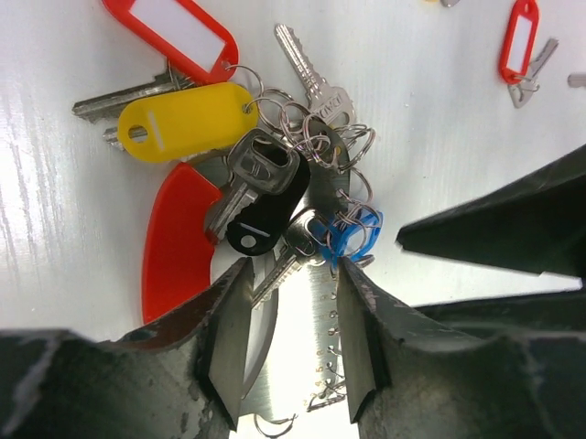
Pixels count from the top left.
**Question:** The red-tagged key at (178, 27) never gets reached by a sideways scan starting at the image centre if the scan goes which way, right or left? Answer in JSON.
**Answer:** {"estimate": "right"}

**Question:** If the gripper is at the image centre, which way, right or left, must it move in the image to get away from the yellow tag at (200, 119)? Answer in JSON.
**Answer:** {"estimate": "right"}

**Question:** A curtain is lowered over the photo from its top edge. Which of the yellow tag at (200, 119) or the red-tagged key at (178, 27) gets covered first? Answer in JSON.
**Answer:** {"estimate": "the red-tagged key"}

